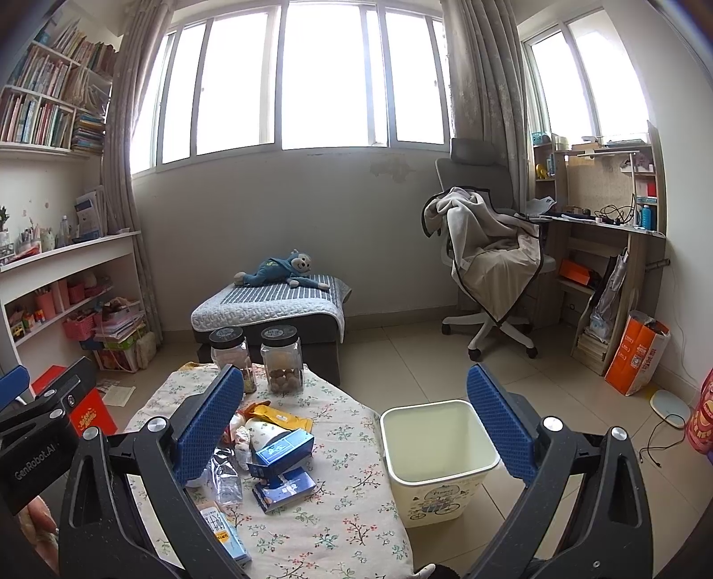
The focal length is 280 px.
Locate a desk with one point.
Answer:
(597, 250)

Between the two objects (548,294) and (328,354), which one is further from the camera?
(548,294)

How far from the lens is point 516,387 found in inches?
38.51

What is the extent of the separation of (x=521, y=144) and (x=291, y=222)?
4.748ft

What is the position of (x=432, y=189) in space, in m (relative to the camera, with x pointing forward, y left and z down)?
(1.506, -0.447, -0.604)

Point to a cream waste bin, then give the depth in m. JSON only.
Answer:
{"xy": [439, 463], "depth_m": 0.613}

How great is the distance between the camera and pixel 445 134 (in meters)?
1.448

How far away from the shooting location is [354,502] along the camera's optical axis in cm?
35.7

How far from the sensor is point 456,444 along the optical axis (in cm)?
59.1

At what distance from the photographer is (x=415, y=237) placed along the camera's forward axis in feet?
5.152

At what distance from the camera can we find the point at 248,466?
1.255ft

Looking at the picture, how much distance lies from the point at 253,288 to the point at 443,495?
106.4 cm

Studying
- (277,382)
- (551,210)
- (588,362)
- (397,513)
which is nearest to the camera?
(397,513)

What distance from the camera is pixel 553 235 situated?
1.306 meters

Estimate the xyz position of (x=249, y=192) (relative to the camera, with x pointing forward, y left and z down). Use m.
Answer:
(1.341, 0.579, -0.536)

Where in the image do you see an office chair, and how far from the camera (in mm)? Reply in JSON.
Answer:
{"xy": [472, 175], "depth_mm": 1392}

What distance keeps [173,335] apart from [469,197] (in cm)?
187.6

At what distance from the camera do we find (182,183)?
1242 millimetres

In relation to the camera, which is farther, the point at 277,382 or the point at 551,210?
the point at 551,210

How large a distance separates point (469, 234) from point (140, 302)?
1.787 meters
